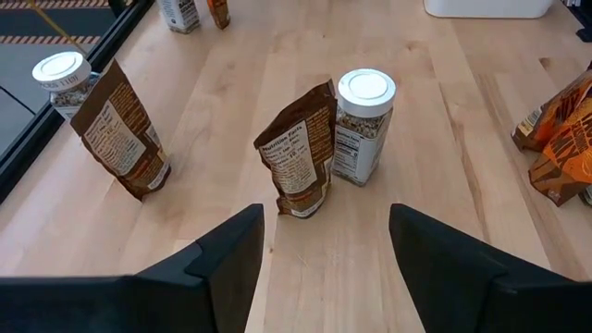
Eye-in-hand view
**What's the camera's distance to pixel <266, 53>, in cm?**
45 cm.

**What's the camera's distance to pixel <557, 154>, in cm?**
26 cm.

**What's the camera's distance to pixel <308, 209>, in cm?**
28 cm.

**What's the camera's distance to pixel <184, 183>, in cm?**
32 cm.

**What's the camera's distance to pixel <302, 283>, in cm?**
25 cm.

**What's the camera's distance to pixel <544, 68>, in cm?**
39 cm.

